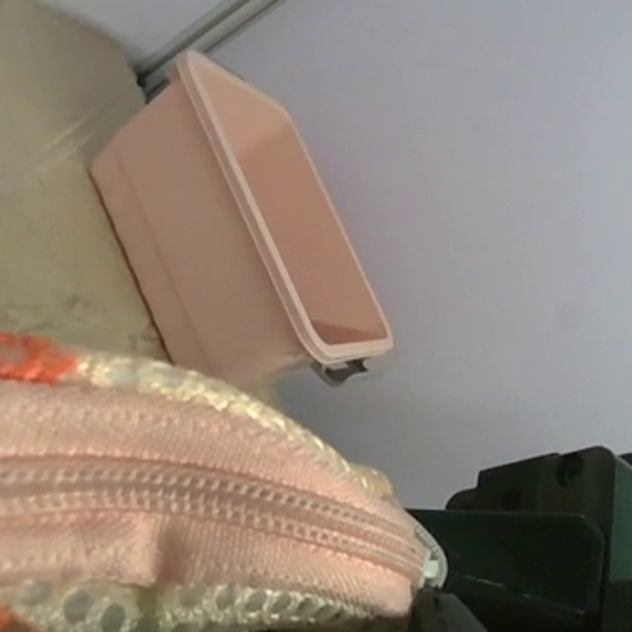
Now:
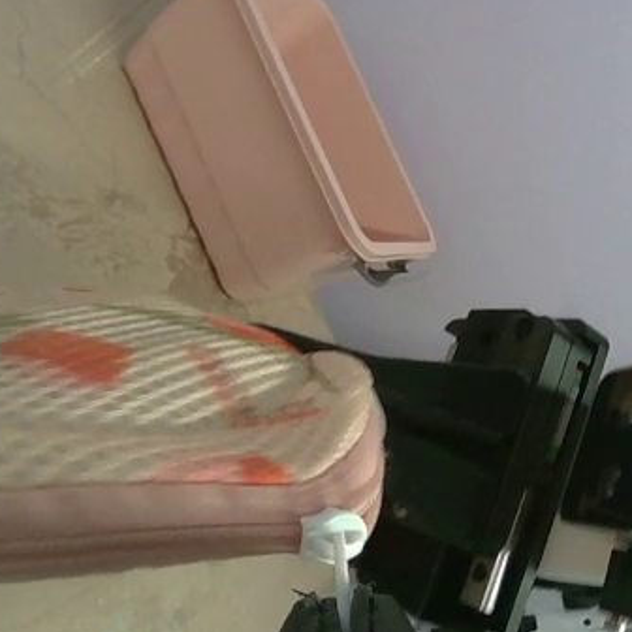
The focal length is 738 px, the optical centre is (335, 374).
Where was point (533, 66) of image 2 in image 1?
[484, 174]
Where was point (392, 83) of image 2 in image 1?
[350, 185]
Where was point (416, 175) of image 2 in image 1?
[374, 273]
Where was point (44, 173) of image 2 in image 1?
[5, 281]
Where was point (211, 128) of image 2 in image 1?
[173, 234]
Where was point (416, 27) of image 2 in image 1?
[374, 134]
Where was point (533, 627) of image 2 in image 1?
out of view
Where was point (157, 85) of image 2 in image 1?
[121, 190]
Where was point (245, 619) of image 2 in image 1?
out of view
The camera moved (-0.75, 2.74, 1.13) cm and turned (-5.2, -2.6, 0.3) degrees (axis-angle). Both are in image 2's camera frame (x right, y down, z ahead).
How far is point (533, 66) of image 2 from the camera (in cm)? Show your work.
In image 1: (484, 174)
Lens distortion: small
With the camera's turn undone = (484, 174) rotated by (5.2, 2.6, -0.3) degrees = (523, 97)
Disparity in y = 97 − 66 = 31 px
Pixels from centre = 97 − 374 = -277 px
Depth = (focal length × move down − pixels from centre × move ahead) ÷ disparity = (738 × 2.74 − (-277) × 1.13) ÷ 31 = (2022.12 − (-313.01)) ÷ 31 = 2335.13 ÷ 31 = 75.3 cm
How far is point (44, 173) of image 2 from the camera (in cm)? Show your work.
In image 1: (5, 281)
Lens distortion: small
With the camera's turn undone = (5, 281) rotated by (5.2, 2.6, -0.3) degrees = (39, 216)
Disparity in y = 216 − 173 = 43 px
Pixels from centre = 216 − 374 = -158 px
Depth = (focal length × move down − pixels from centre × move ahead) ÷ disparity = (738 × 2.74 − (-158) × 1.13) ÷ 43 = (2022.12 − (-178.54)) ÷ 43 = 2200.66 ÷ 43 = 51.2 cm
